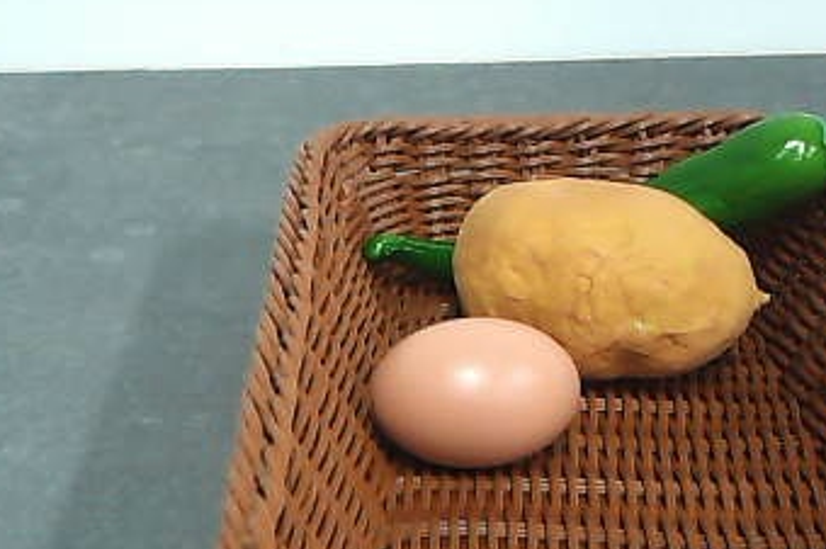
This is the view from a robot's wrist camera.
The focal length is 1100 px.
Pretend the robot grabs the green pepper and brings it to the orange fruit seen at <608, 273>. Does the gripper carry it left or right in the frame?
Left.

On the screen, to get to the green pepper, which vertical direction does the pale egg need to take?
Up.

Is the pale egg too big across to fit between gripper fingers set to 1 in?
Yes.

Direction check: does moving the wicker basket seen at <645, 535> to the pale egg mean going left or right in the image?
Left.

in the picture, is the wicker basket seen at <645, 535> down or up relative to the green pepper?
Down.

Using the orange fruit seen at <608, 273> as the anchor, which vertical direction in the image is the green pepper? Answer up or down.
Up.

